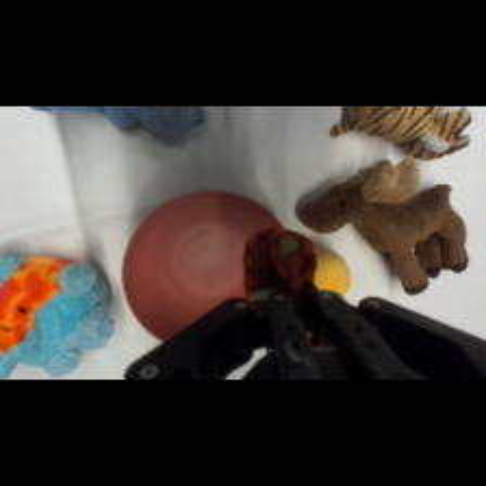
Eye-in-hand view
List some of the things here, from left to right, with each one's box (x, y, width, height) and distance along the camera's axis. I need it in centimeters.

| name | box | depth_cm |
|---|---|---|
| blue plush toy | [0, 256, 113, 124] | 25.0 |
| red bowl | [124, 191, 158, 150] | 31.2 |
| brown moose plush toy | [297, 161, 172, 134] | 30.7 |
| yellow ball | [315, 250, 36, 45] | 29.9 |
| striped tiger plush toy | [330, 106, 141, 55] | 27.7 |

